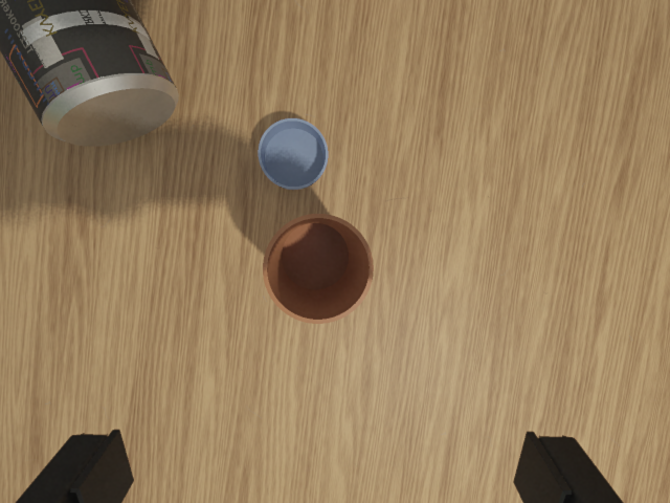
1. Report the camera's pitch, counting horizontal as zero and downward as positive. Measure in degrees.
84
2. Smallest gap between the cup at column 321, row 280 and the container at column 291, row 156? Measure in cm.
1.9
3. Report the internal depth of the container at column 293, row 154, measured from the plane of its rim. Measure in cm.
1.3
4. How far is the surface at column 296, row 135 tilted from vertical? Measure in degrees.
89
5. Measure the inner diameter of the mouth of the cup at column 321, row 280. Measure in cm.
4.7
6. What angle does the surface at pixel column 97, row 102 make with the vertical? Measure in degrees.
1
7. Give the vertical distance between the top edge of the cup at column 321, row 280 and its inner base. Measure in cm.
6.5
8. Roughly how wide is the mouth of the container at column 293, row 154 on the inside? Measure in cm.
3.9
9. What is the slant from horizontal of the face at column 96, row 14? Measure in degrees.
39
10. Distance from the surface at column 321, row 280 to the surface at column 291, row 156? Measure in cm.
8.1
